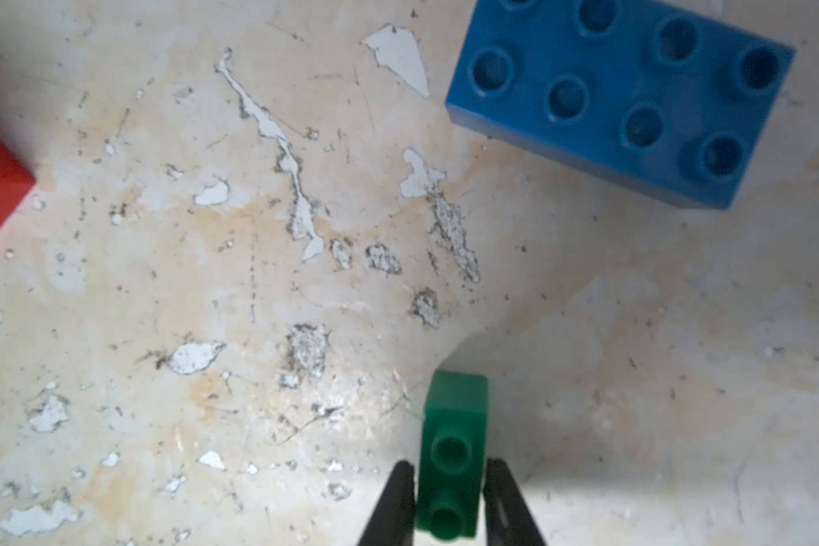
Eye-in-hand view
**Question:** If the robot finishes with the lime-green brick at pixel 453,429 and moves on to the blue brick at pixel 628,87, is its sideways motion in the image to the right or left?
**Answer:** right

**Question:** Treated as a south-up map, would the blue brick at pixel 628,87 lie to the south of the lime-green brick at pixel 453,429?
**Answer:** yes

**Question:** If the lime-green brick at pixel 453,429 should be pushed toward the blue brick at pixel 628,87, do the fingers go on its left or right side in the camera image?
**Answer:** left

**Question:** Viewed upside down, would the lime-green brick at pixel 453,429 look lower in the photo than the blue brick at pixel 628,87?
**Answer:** no

